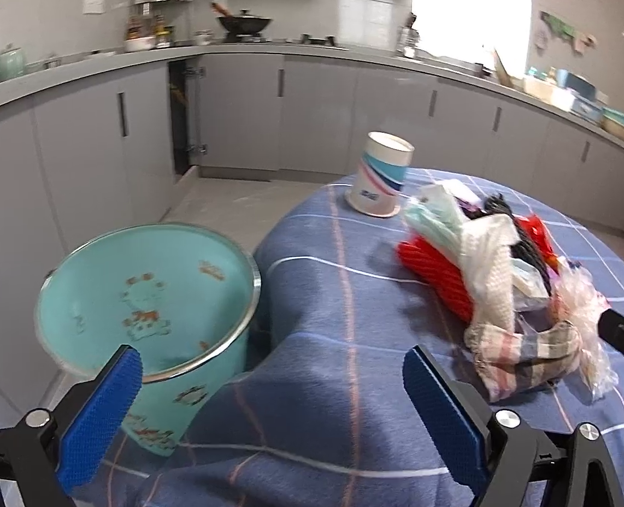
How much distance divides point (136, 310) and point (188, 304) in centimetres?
7.3

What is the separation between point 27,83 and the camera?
1.386 feet

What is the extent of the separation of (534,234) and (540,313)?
10.2cm

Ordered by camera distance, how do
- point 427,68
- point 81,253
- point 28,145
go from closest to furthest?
point 81,253 → point 28,145 → point 427,68

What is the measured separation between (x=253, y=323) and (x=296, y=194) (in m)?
1.564

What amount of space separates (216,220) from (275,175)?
0.527m

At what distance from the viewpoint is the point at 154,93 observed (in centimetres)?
106.7

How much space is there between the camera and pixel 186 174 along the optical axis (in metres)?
1.704

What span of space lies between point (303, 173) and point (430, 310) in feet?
5.503

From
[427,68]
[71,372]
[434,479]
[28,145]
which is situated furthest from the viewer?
[427,68]

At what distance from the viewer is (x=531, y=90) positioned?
171.3 centimetres

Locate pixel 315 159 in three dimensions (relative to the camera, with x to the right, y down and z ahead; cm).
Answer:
(2.6, -51.7, 182.1)

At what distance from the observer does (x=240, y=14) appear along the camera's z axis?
154.4 centimetres

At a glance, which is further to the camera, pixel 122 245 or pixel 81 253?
pixel 122 245

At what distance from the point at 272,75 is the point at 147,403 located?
167.0 cm

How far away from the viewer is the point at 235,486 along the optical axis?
191 millimetres

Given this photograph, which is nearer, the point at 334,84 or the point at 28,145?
the point at 28,145

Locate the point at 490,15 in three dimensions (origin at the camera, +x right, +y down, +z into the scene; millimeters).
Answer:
(1330, -1664, 1699)

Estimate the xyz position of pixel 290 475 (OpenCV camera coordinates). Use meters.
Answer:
(-0.010, 0.143, 0.184)

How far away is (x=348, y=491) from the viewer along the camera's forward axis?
156 mm

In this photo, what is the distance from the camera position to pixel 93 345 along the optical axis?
32.6 cm

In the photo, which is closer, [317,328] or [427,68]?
[317,328]

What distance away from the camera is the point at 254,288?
0.286 meters
